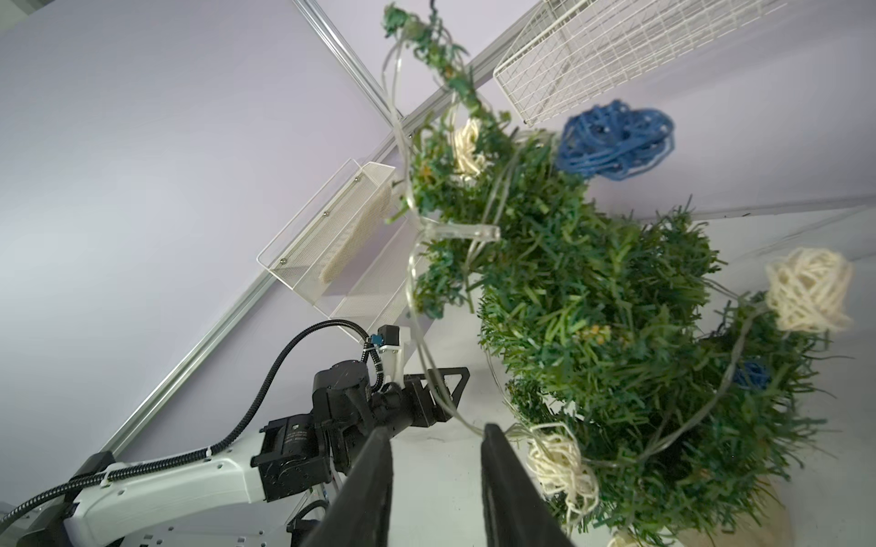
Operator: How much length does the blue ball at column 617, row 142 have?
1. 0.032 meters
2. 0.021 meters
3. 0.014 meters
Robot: 1
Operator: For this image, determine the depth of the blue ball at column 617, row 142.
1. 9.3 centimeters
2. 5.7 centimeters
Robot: 1
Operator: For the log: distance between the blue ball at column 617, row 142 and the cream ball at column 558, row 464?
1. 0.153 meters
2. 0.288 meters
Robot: 1
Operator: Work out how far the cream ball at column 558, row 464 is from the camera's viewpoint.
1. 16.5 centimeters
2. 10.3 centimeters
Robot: 1
